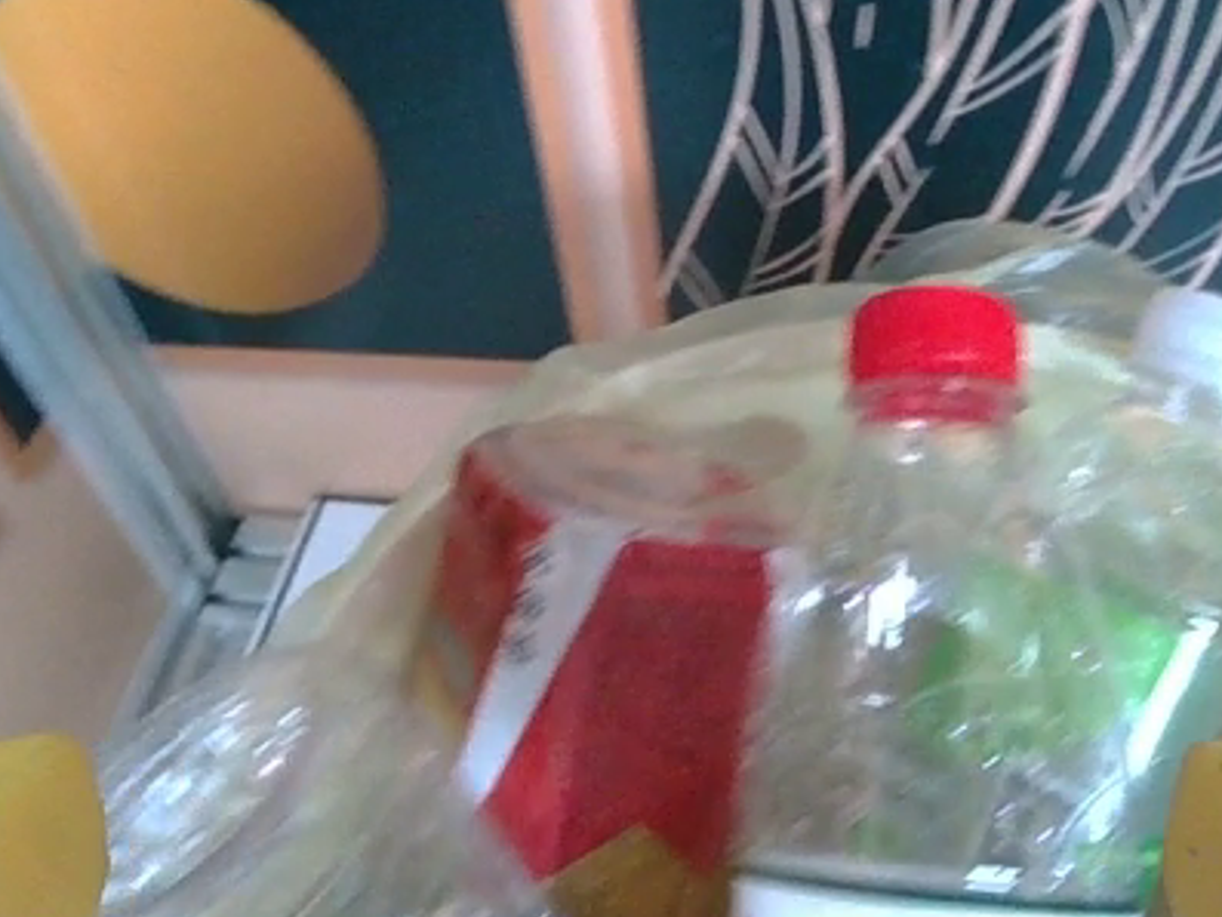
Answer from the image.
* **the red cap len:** 3 centimeters
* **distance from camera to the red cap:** 22 centimeters
